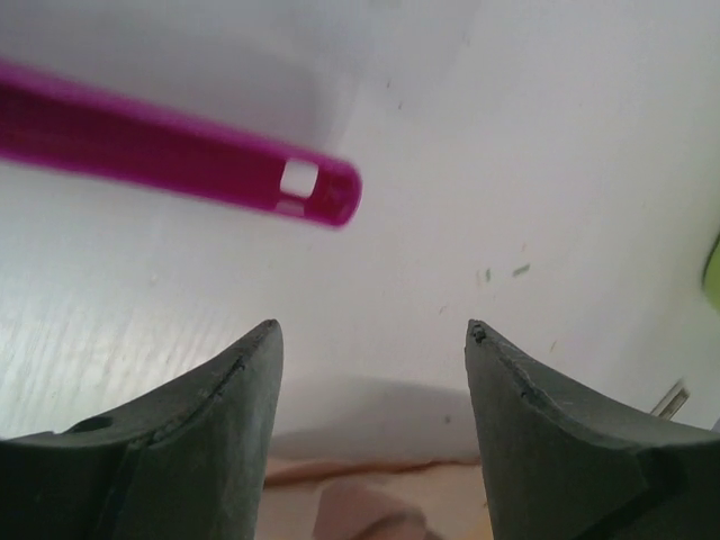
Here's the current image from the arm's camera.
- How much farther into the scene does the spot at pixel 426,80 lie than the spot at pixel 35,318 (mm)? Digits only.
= 31
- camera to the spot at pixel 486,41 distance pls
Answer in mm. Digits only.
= 194
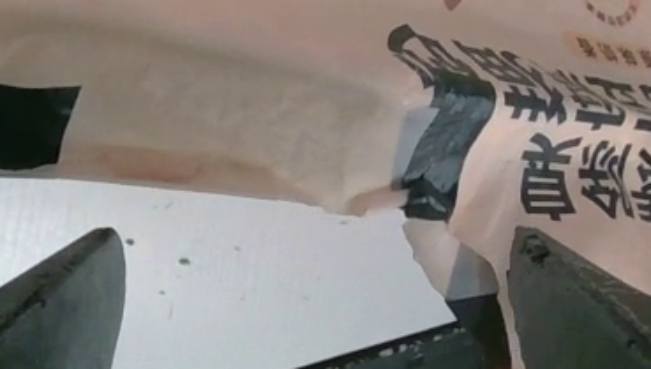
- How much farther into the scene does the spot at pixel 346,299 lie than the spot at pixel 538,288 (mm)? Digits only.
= 241
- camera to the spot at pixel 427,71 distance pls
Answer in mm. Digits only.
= 147
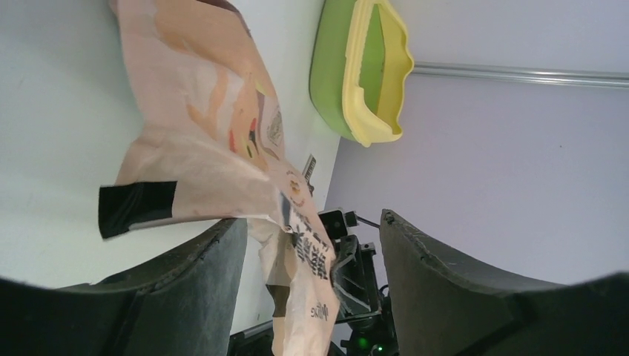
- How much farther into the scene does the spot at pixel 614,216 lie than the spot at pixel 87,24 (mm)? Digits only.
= 527
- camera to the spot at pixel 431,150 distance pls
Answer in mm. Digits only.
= 874
